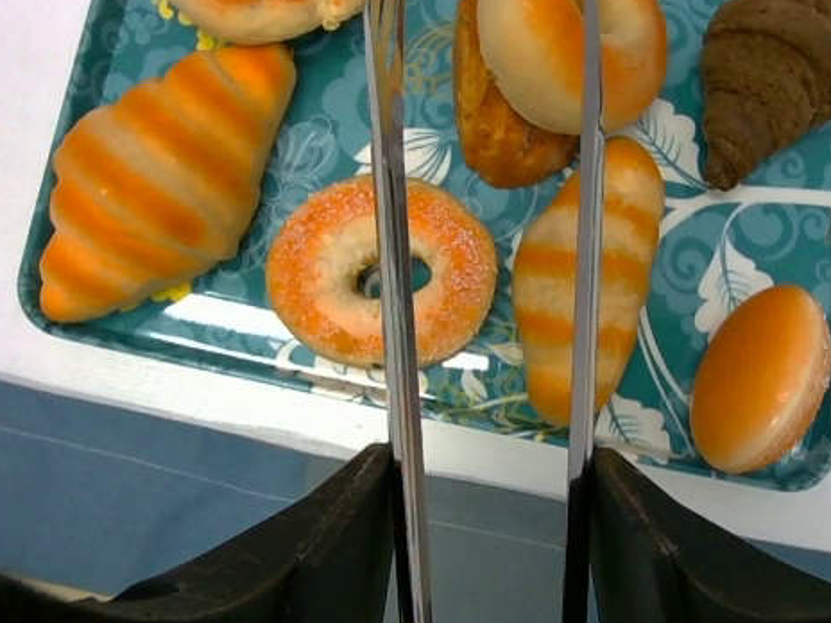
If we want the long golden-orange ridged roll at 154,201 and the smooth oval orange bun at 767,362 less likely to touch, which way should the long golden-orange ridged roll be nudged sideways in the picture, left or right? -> left
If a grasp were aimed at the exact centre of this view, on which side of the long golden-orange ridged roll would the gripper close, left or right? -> right
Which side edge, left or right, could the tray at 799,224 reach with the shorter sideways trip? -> right
